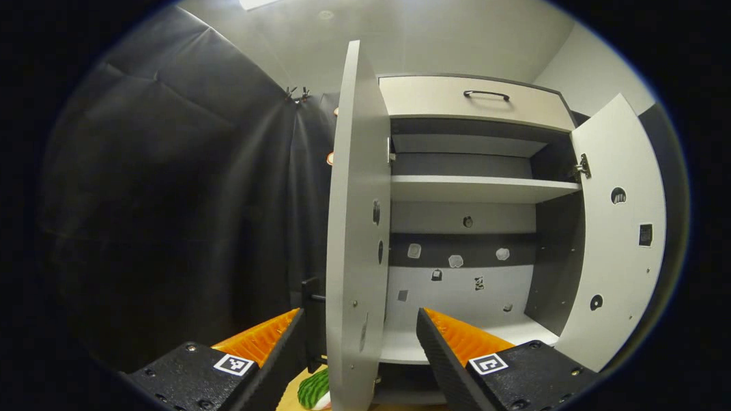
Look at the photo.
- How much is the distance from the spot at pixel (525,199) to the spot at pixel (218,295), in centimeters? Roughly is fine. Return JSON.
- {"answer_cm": 96}
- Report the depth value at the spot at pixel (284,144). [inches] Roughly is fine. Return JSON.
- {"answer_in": 36}
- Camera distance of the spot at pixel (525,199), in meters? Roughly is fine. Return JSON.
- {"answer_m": 0.54}
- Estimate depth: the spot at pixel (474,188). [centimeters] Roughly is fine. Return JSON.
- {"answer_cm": 45}
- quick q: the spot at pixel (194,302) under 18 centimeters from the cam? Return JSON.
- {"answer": false}
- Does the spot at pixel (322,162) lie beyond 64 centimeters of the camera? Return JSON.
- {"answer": true}
